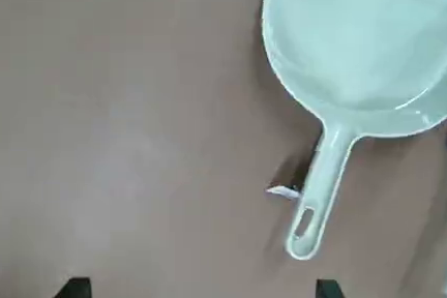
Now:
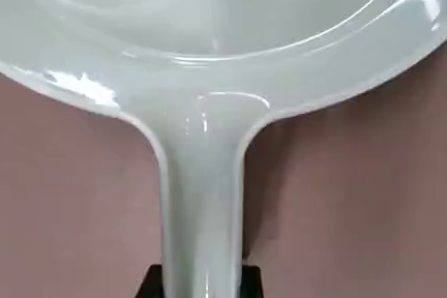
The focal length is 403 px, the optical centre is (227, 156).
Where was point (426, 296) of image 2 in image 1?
[373, 245]
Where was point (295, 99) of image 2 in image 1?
[368, 130]
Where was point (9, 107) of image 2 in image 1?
[232, 86]
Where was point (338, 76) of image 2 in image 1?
[385, 128]
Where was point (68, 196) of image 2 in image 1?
[236, 136]
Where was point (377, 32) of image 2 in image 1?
[401, 118]
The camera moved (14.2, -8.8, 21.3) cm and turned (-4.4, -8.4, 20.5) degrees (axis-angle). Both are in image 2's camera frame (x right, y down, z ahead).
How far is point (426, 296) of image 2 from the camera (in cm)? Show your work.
Same point in image 1: (373, 245)
Lens distortion: small
Corrected for the turn = (373, 245) rotated by (4.4, 8.4, -20.5) degrees = (460, 148)
Disparity in y = 148 − 296 = -148 px
Pixels from centre = 148 − 156 = -8 px
Depth = (focal length × move down − pixels from centre × move ahead) / disparity = (403 × (-8.8) − (-8) × 21.3) / (-148) = (-3546.4 − (-170.4)) / (-148) = -3376 / (-148) = 22.8 cm
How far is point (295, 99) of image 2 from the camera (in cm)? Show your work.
Same point in image 1: (368, 130)
Lens distortion: small
Corrected for the turn = (368, 130) rotated by (4.4, 8.4, -20.5) degrees = (414, 34)
Disparity in x = 414 − 295 = 119 px
Pixels from centre = 414 − 227 = 187 px
Depth = (focal length × move right − pixels from centre × move ahead) / disparity = (403 × 14.2 − 187 × 21.3) / 119 = (5722.6 − 3983.1) / 119 = 1739.5 / 119 = 14.6 cm
